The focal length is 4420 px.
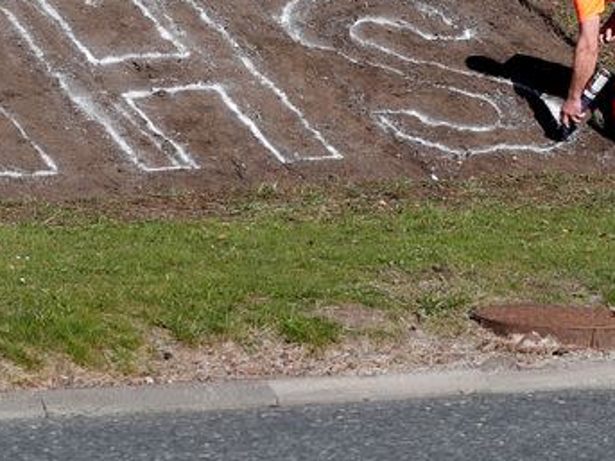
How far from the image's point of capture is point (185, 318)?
61.7 feet

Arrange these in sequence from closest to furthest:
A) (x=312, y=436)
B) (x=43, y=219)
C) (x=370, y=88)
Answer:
(x=312, y=436), (x=43, y=219), (x=370, y=88)

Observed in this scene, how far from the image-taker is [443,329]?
769 inches

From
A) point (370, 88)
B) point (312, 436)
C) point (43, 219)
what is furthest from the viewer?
point (370, 88)

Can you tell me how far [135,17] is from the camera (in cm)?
3040

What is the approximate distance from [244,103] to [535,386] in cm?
1047

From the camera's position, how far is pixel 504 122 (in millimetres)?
29454

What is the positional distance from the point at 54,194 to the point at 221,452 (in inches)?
393

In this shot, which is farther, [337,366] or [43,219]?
[43,219]

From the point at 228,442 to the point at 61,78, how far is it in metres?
12.6

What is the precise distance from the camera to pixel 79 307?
18792 mm

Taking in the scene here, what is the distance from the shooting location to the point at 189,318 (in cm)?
1882

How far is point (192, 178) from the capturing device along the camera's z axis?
26.6 meters

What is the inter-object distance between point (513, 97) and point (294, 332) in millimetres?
11506

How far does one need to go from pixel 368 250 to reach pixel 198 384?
467 cm

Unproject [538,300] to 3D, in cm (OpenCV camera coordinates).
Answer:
(108, 33, 2066)

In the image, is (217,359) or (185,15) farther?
(185,15)

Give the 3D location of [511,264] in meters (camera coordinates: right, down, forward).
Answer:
(1.01, 0.17, 21.80)

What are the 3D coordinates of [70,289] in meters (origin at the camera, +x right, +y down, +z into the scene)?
(-1.04, 0.26, 19.51)

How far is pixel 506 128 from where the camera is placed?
2930 cm

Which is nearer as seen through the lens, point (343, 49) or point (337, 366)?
point (337, 366)

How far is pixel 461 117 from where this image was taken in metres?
29.4

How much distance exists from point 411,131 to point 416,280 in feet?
26.5
